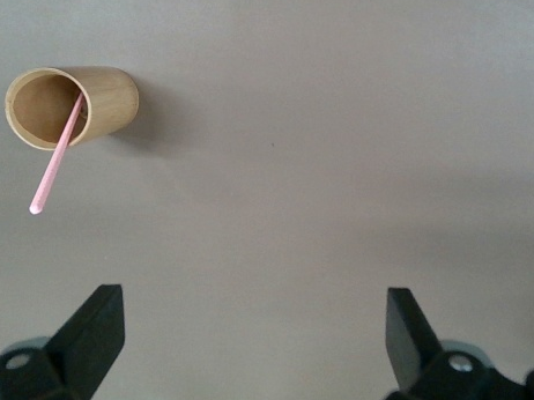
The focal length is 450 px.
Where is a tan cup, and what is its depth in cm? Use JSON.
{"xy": [41, 97], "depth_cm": 46.5}
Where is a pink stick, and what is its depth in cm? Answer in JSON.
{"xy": [44, 190], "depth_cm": 36.6}
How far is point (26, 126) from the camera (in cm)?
43.5
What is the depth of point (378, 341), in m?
0.581
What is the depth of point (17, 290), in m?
0.587
